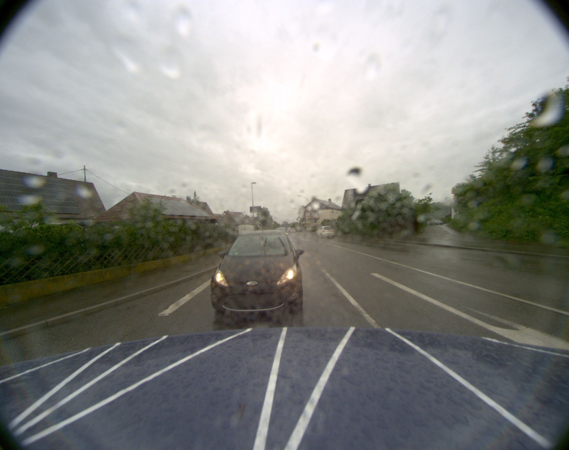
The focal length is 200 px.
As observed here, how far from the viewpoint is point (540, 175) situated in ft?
40.0

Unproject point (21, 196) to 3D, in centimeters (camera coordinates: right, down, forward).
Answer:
(-2533, -297, 1917)

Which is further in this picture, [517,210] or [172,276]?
[517,210]

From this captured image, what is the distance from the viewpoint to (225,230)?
48.6 feet

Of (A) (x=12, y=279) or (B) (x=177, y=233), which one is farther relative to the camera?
(B) (x=177, y=233)

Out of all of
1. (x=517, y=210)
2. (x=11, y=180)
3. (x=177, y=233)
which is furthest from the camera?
(x=11, y=180)

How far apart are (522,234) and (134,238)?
1835cm

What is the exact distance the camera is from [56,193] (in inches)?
849

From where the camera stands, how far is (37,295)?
477cm

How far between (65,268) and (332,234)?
22.4 meters

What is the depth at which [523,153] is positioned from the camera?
37.9 feet

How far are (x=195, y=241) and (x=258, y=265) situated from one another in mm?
7719

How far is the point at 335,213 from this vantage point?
71118 millimetres

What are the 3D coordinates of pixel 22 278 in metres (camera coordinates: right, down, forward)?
(-7.37, 1.42, 5.58)

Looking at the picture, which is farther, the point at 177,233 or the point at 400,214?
the point at 400,214

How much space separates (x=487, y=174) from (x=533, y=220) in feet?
26.4

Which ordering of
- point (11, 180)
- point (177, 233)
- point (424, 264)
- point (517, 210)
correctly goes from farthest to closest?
point (11, 180) → point (517, 210) → point (177, 233) → point (424, 264)

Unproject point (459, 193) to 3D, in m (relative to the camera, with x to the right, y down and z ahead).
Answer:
(19.16, -3.70, 22.07)

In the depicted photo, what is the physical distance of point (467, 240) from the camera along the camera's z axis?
14.2 meters

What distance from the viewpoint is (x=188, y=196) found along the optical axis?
165 feet

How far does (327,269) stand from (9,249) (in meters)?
8.45

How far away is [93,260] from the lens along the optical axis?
228 inches

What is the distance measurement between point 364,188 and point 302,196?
1713 cm
